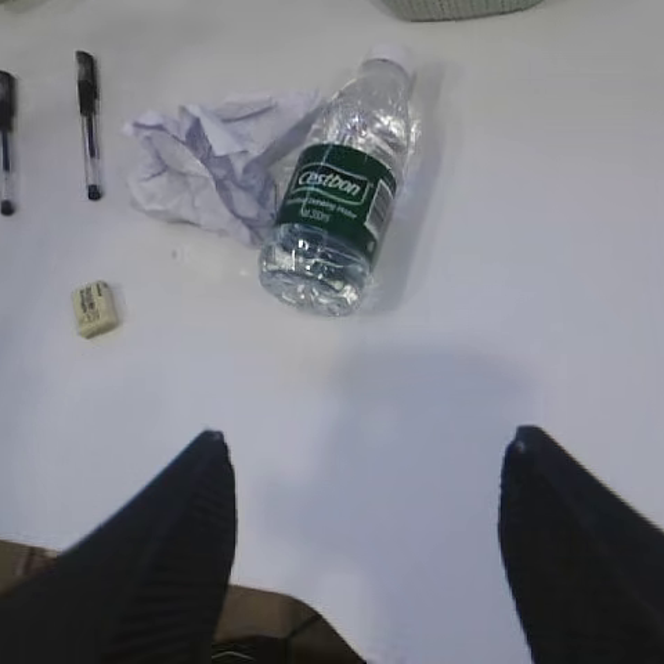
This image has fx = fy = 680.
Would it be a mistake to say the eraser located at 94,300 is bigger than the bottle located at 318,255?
yes
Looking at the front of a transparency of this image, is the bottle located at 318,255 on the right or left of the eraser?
right
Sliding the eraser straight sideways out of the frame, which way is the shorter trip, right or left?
left
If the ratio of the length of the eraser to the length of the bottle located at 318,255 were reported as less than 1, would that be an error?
no
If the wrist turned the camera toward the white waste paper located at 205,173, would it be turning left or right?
left
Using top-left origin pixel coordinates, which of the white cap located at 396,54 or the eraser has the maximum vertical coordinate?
the eraser
